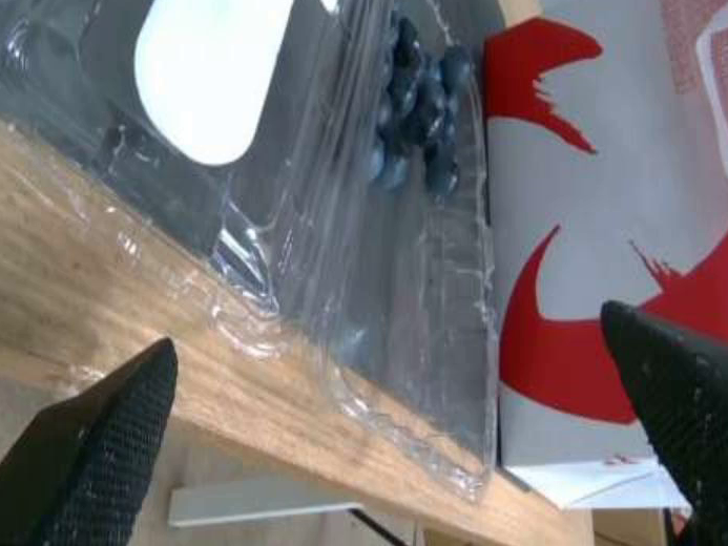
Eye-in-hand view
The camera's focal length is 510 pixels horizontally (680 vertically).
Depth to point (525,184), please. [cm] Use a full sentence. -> The distance from the camera to point (525,184) is 40.2 cm.
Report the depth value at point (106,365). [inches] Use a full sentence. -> The camera is separated from point (106,365) by 4.9 in.
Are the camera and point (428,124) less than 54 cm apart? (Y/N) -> Y.
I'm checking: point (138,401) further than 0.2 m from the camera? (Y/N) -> N.
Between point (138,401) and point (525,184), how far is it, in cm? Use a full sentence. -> Between point (525,184) and point (138,401), the distance is 35.5 cm.
